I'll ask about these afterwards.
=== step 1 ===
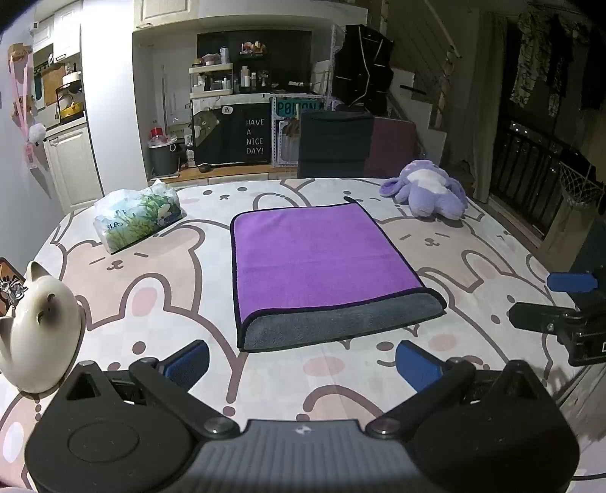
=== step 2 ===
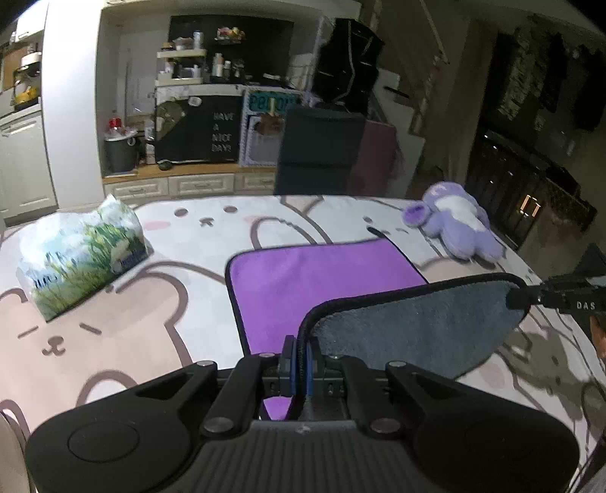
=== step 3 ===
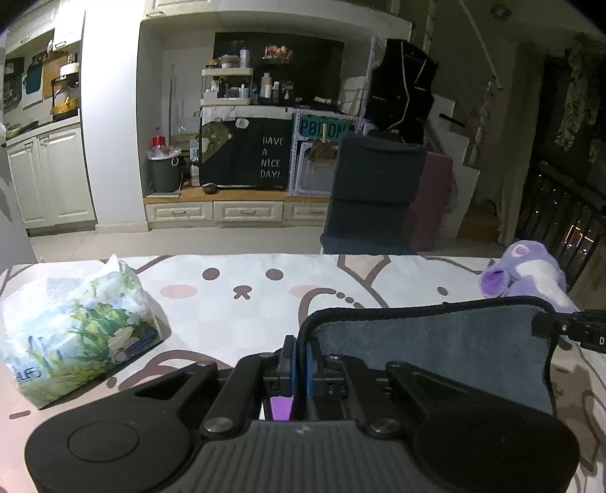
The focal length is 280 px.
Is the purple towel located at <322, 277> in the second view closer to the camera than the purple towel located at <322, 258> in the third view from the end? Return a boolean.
True
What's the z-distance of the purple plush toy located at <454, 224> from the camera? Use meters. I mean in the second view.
0.481 m
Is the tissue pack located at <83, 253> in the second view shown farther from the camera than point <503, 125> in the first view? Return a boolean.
False
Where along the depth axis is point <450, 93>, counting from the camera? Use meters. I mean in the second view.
2.206 m
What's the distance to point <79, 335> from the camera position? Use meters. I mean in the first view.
0.310 m
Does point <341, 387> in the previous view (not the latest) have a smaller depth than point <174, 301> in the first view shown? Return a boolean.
True
